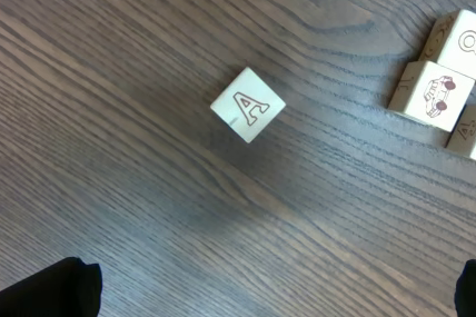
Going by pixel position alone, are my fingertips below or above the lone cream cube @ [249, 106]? below
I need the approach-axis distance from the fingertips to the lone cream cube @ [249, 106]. 114 mm
